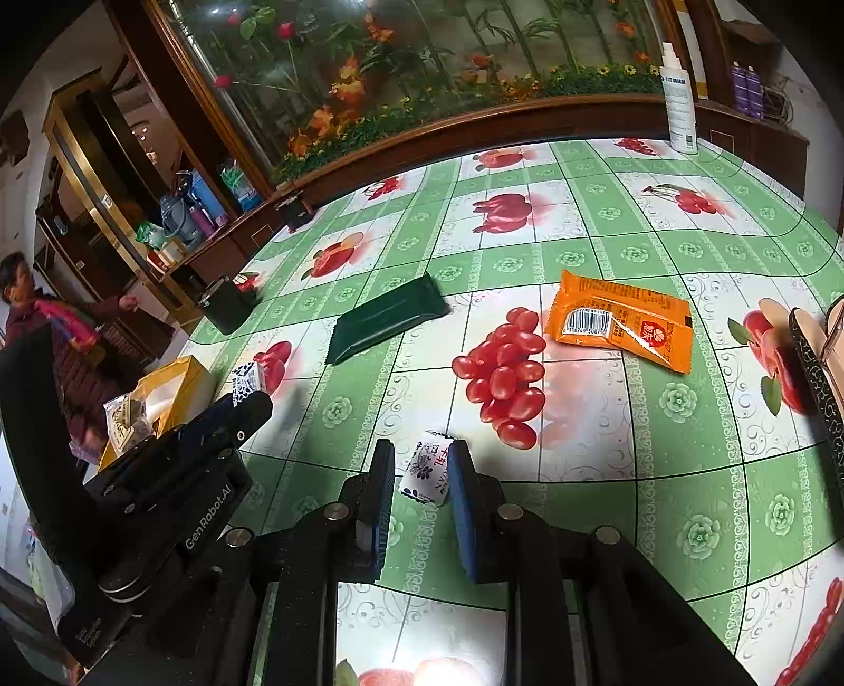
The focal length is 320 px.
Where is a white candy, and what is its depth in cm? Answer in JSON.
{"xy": [428, 467], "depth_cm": 15.2}
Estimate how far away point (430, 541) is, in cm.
13.5
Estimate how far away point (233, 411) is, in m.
0.159
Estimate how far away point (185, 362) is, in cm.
27.9
